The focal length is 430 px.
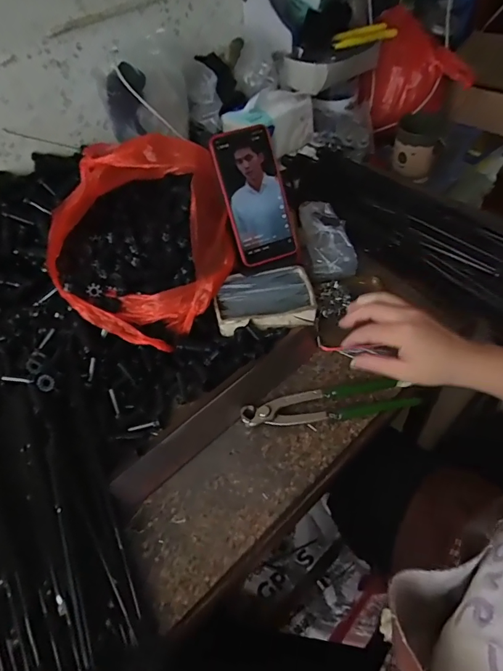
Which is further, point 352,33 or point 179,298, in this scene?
point 352,33

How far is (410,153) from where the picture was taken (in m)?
0.80

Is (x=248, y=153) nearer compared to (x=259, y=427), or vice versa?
(x=259, y=427)

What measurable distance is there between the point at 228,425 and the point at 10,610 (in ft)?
0.83

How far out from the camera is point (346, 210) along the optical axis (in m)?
0.67

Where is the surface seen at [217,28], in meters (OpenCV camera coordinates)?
(-0.064, -0.587, 0.831)

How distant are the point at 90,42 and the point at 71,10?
0.05 m

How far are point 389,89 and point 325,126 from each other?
15.2 cm

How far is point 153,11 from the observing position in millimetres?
725

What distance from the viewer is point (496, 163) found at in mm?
1149

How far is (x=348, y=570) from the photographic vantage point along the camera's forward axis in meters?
1.09

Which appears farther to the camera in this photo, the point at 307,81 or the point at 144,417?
the point at 307,81

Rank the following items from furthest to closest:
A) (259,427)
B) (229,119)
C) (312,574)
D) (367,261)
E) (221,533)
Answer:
1. (312,574)
2. (229,119)
3. (367,261)
4. (259,427)
5. (221,533)

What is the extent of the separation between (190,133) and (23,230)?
326 mm

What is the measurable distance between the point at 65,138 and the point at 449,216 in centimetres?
63.0

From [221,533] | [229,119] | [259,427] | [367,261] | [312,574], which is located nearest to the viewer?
[221,533]

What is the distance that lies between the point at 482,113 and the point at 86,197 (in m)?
0.79

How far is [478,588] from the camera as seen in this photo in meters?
0.27

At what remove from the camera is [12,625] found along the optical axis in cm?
35.7

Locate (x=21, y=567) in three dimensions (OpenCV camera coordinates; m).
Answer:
(-0.203, 0.205, 0.384)

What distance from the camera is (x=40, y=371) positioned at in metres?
0.49

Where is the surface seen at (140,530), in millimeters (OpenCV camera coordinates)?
(-109, 191, 428)

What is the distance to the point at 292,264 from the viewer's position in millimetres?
595
